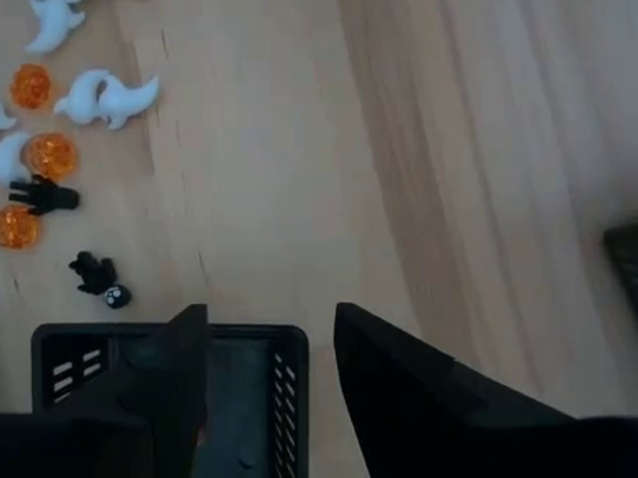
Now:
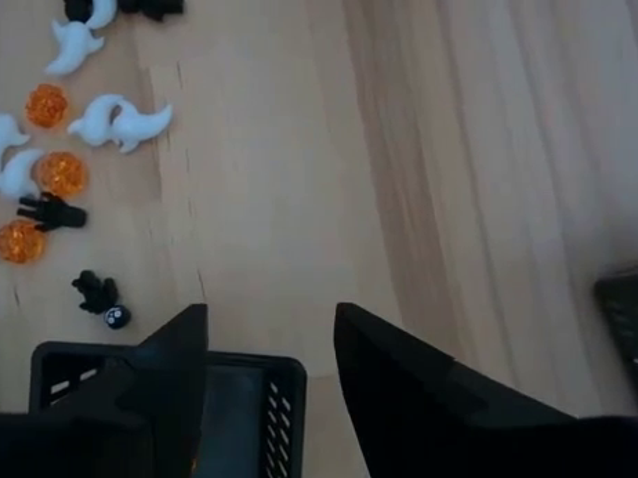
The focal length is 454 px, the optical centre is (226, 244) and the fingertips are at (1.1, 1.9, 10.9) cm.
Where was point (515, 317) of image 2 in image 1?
[521, 273]
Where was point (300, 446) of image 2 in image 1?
[305, 416]
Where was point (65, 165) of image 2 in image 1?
[54, 146]
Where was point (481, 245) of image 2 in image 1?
[484, 202]
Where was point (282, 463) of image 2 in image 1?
[289, 432]
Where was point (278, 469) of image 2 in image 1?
[286, 437]
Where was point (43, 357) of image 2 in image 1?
[42, 338]
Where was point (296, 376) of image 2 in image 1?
[298, 344]
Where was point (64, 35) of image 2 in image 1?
[43, 11]
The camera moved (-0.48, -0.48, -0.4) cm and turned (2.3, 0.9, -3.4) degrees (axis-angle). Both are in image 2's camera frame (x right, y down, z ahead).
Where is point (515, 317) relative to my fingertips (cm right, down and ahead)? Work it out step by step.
Match in image 1: (521, 273)
Lens distortion: small
Without the rotation = (521, 273) rotated by (-2.3, -0.9, 3.4) degrees = (509, 308)
Shift in y = 308 - 317 = -9 px, too small to triangulate
Depth by eye ≈ 22.9 cm
Right of the camera = (x - centre x) * depth / focal length = (515 - 226) * 22.9 / 454 = 14.6 cm
Down from the camera = (y - centre y) * depth / focal length = (317 - 244) * 22.9 / 454 = 3.7 cm
From the fingertips = (right, down, depth) - fingertips = (14.6, 3.7, 22.9) - (1.1, 1.9, 10.9) = (13.5, 1.8, 12.0) cm
Between the fingers? no
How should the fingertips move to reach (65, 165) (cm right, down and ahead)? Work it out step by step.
Match in image 1: (54, 146)
Lens distortion: small
Without the rotation = (54, 146) rotated by (-2.3, -0.9, 3.4) degrees = (53, 154)
Shift in x = 53 - 65 = -12 px
Pixels from centre = 53 - 226 = -173 px
Depth = (focal length * move right - pixels from centre * move ahead) / shift = (454 * (-0.48) - (-173) * (-0.4)) / (-12) = (-217.92 - 69.2) / (-12) = -287.12 / (-12) = 23.9 cm
Right of the camera = (x - centre x) * depth / focal length = (65 - 226) * 23.9 / 454 = -8.5 cm
Down from the camera = (y - centre y) * depth / focal length = (165 - 244) * 23.9 / 454 = -4.2 cm
From the fingertips = (right, down, depth) - fingertips = (-8.5, -4.2, 23.9) - (1.1, 1.9, 10.9) = (-9.6, -6.1, 13.0) cm
Between the fingers? no
